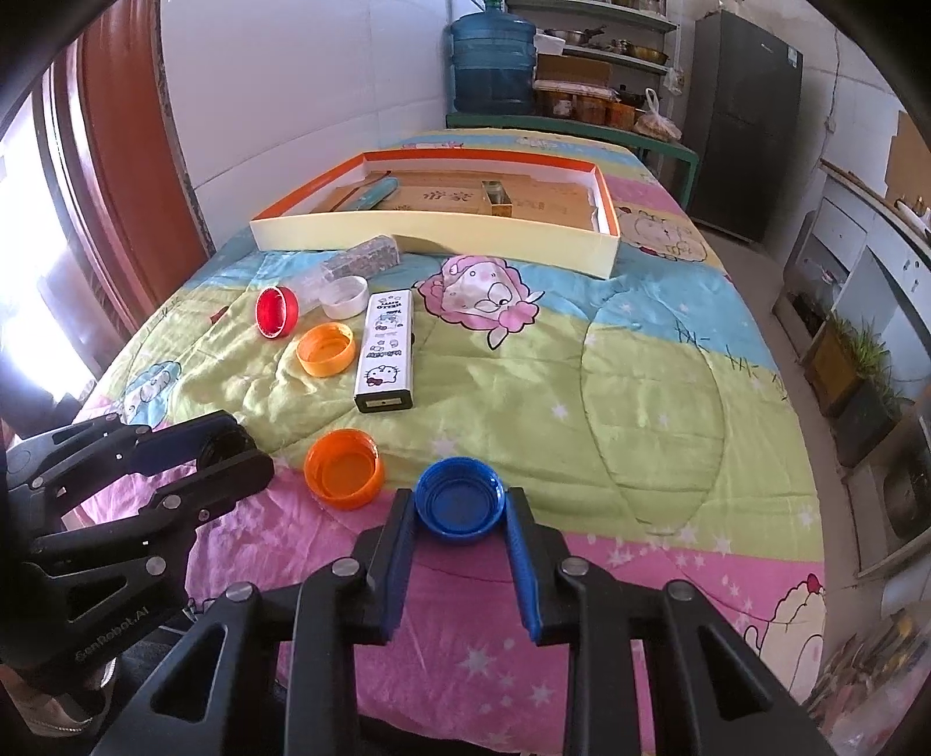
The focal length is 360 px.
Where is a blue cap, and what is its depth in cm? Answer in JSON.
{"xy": [457, 494], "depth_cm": 12.6}
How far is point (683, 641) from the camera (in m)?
0.050
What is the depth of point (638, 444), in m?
0.142
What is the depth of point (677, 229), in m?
0.291
